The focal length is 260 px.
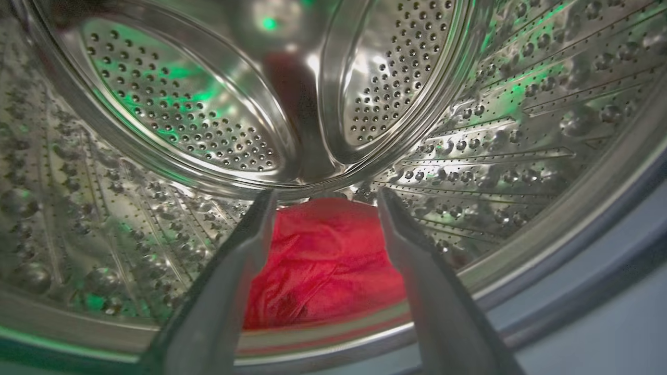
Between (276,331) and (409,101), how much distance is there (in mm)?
364

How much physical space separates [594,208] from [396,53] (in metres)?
0.313

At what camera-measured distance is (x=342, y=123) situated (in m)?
0.404

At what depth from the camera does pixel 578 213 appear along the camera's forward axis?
0.129 m

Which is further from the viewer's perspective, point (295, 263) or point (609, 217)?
point (295, 263)

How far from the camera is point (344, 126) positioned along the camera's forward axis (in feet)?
1.341

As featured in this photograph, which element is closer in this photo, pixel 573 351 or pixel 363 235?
pixel 573 351

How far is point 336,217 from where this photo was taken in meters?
0.234

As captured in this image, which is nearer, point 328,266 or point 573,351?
point 573,351

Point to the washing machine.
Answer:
[520,135]

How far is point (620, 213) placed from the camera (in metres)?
0.112

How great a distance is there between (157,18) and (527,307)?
0.422 metres

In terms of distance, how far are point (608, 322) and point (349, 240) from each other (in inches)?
6.19

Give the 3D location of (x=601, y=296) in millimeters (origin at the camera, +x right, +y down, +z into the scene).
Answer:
(119, 51, 107)

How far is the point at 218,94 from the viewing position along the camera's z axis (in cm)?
34.6

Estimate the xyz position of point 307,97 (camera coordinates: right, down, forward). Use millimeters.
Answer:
(-35, -118, 366)

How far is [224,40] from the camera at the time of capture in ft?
1.031

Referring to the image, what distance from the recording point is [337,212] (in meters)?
0.240
